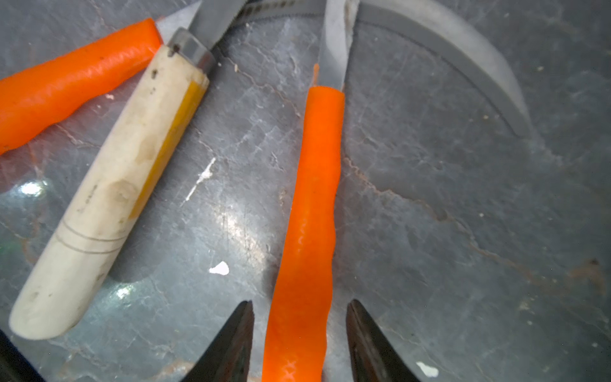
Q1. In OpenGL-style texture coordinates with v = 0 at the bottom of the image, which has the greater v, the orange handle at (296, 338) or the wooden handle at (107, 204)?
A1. the wooden handle

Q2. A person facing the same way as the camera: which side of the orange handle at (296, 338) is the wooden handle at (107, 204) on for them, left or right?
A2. left

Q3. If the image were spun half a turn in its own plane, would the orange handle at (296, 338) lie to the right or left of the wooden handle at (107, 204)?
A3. left

